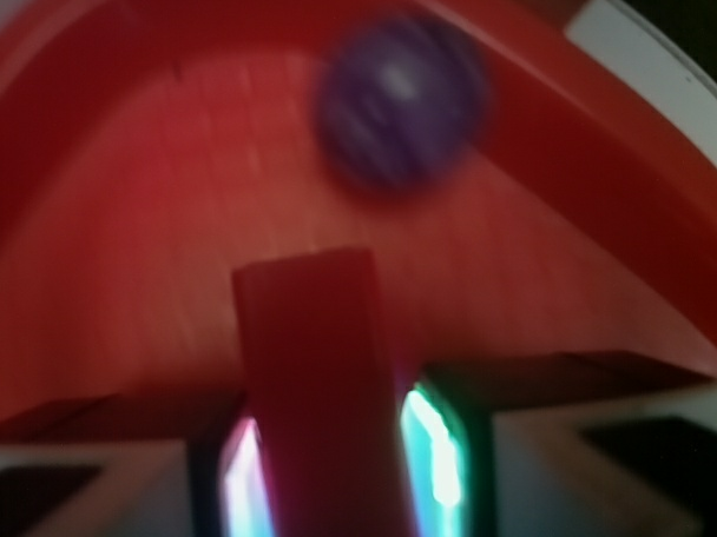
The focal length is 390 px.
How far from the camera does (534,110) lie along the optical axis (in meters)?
0.065

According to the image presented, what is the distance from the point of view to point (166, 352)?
69 mm

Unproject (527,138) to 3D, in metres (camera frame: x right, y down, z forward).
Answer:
(0.030, -0.023, 0.069)

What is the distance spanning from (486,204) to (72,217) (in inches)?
3.12

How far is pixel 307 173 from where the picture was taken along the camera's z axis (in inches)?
2.95

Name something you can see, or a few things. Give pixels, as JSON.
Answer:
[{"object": "purple ball", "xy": [400, 103]}, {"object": "block", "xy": [323, 403]}]

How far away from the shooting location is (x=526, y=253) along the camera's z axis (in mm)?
75

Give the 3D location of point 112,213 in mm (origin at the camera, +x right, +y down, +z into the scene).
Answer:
(-47, -11, 71)

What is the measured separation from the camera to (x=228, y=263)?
7.2 centimetres

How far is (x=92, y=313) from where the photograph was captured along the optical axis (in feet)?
0.224

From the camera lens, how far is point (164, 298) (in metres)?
0.070

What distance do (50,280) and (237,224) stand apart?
37 millimetres

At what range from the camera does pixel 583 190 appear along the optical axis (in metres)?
0.070

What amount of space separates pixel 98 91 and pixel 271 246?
4.4cm

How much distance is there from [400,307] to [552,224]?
3.4cm
